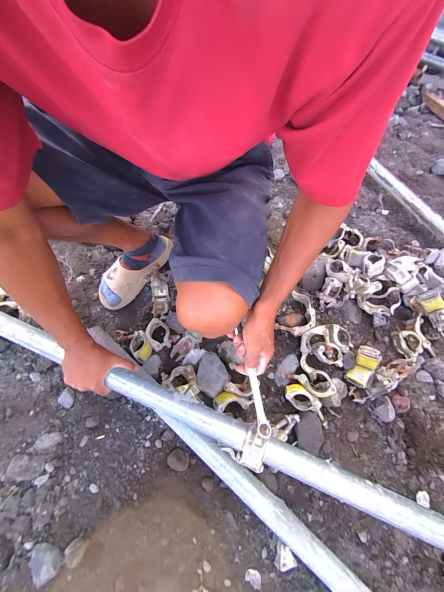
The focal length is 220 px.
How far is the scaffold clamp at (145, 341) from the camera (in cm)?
60.1
